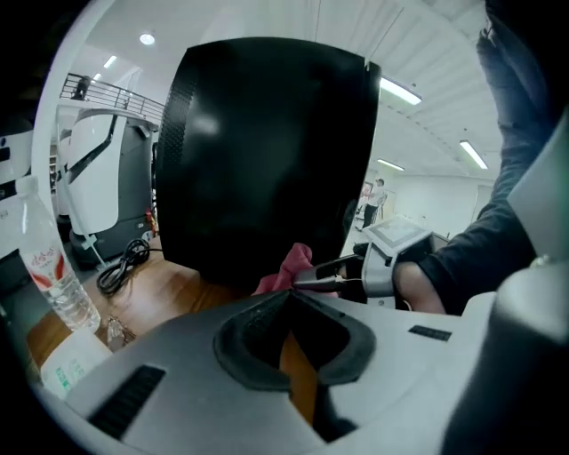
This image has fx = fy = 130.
Q1. i need the depth for the spot at pixel (x=400, y=154)
A1. 3.35m

Q2. Now determine: the spot at pixel (x=384, y=126) or the cloth at (x=287, y=267), which is farther from the camera?
A2. the spot at pixel (x=384, y=126)

Q3. What's the depth to the spot at pixel (x=316, y=270)?
A3. 0.17m

